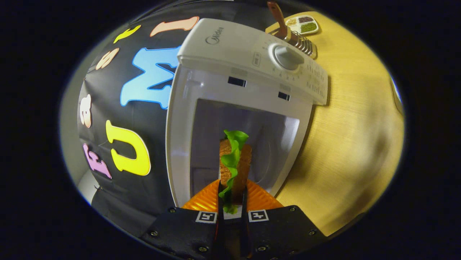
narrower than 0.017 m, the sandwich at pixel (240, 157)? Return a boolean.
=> false
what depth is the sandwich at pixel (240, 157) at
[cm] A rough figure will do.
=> 13 cm
